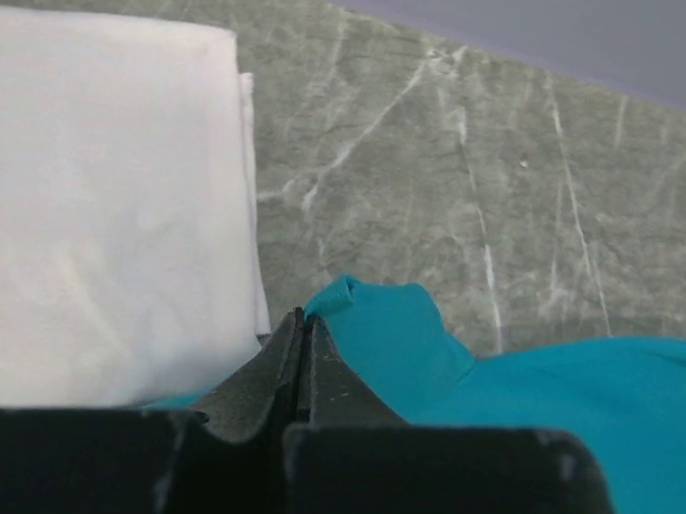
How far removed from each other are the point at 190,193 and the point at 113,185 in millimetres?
40

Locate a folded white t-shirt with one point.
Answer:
[69, 198]

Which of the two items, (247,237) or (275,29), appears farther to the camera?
(275,29)

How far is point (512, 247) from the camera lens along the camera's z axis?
1.274 feet

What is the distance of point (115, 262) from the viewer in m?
0.258

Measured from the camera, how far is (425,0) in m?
0.378

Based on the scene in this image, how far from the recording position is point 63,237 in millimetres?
251

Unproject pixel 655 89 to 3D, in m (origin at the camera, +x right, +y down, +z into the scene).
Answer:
(0.293, -0.157, 0.485)

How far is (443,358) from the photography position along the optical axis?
331mm

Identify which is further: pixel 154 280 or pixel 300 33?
pixel 300 33

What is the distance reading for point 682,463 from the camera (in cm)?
39.6

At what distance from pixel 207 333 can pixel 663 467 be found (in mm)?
360

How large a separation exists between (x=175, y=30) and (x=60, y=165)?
4.21 inches

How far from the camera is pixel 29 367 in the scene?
0.234 metres

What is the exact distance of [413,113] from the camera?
1.246 ft

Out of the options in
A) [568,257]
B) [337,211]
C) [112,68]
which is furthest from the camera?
[568,257]

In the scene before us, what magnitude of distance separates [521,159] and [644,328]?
17.5 centimetres

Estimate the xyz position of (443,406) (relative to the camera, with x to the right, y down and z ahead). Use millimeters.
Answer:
(64, 95, 324)
